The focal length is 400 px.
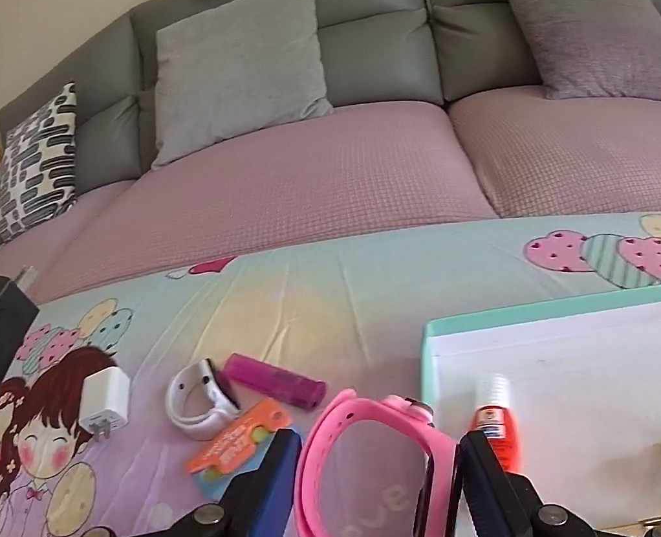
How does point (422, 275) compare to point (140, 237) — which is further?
point (140, 237)

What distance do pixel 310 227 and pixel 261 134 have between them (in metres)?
0.378

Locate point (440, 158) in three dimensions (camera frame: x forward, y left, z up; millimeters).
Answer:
(510, -144, 151)

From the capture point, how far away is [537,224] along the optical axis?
1.066 feet

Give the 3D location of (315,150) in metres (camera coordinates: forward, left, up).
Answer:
(0.598, 0.026, 0.183)

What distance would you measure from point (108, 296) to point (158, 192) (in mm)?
302

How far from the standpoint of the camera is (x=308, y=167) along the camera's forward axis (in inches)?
21.69

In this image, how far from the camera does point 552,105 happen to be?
22.72 inches

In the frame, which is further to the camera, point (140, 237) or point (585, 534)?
point (140, 237)

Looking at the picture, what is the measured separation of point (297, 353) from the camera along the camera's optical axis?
0.273 m

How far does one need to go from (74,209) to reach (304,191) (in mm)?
772

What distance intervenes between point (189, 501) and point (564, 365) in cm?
24.3

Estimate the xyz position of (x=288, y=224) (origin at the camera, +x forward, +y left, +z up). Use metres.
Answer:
(0.456, 0.049, 0.051)

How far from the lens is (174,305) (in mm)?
364

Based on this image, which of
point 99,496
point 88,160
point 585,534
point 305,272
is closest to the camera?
point 585,534

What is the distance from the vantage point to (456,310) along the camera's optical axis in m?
0.264

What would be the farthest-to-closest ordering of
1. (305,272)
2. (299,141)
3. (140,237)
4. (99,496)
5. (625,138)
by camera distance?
(299,141) → (140,237) → (625,138) → (305,272) → (99,496)

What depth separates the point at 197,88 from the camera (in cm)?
75.5

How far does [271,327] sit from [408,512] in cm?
17.3

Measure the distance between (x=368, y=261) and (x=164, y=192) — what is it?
477 millimetres

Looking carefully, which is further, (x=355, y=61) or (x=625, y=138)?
(x=355, y=61)

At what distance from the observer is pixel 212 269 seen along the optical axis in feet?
1.311

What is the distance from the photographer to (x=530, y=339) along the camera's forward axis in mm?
218
